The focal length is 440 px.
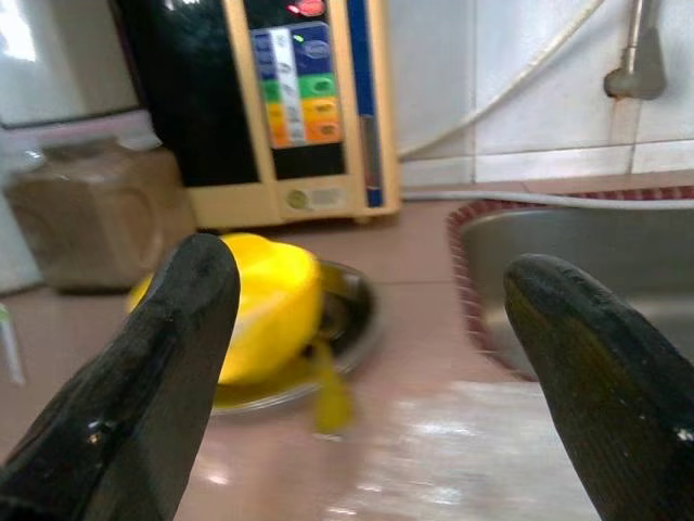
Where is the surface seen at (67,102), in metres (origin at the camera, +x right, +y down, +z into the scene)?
(-0.221, -0.123, 0.339)

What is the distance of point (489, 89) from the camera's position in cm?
52.7

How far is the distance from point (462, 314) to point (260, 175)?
0.237 meters

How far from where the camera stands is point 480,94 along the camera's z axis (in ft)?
1.742

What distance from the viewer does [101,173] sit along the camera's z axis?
34.0 centimetres

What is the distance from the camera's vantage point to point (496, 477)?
0.152 metres

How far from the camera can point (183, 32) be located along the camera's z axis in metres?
0.379

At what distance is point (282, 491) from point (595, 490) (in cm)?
15.4

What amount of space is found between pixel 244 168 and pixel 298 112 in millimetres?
77

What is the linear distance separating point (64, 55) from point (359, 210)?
0.271 m

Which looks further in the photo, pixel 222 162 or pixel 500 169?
pixel 500 169

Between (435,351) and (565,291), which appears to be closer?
(565,291)

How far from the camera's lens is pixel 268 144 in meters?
0.411

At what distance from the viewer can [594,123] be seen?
1.736ft

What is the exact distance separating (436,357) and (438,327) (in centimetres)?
3.3

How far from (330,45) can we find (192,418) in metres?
0.366

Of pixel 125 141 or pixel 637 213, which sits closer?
pixel 125 141

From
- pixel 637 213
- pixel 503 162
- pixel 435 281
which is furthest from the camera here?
pixel 503 162

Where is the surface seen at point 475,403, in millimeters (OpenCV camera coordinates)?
(50, 57, 173)

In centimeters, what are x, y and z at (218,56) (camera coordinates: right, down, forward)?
(-11.6, -17.9, 38.4)

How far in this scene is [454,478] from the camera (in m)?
0.154

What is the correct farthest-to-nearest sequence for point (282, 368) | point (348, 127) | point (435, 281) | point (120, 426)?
1. point (348, 127)
2. point (435, 281)
3. point (282, 368)
4. point (120, 426)

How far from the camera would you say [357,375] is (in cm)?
25.8
